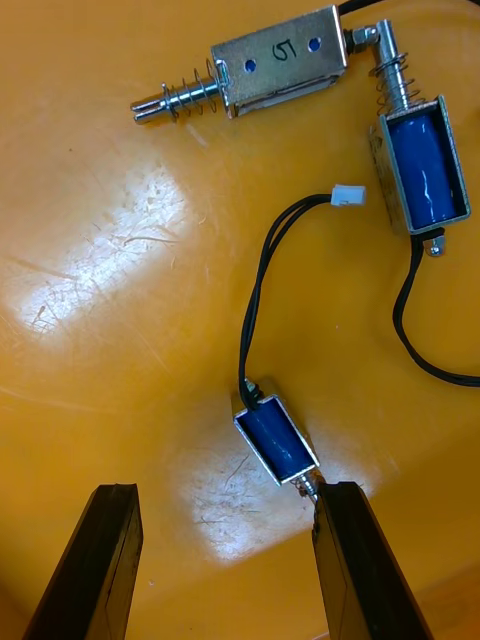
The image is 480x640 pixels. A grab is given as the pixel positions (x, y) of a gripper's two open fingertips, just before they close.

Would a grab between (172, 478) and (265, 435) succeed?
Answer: No

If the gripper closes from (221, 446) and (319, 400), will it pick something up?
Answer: Yes

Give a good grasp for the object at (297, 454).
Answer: [[215, 448], [321, 393]]

